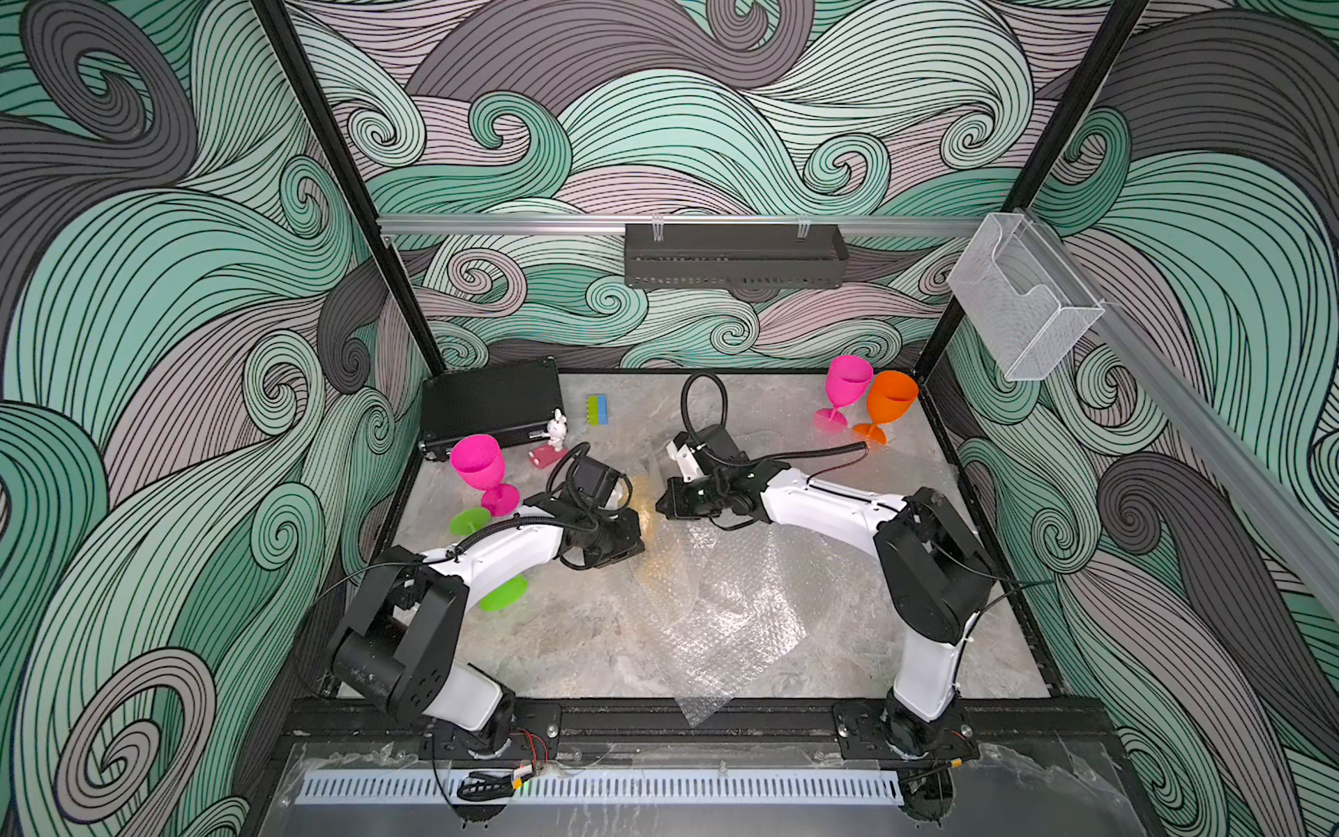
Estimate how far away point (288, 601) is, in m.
0.774
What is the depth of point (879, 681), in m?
0.798
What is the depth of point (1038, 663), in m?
0.820
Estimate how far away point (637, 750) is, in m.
0.734
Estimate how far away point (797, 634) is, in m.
0.809
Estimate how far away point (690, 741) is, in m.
0.741
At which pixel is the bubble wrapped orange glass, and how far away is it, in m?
(891, 395), 0.979 m
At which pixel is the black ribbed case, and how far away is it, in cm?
(515, 399), 119.7 cm
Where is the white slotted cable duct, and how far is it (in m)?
(866, 785), 0.710 m
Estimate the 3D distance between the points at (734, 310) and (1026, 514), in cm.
70.1
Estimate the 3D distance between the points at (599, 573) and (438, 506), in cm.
35.7
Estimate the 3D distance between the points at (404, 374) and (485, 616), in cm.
57.8
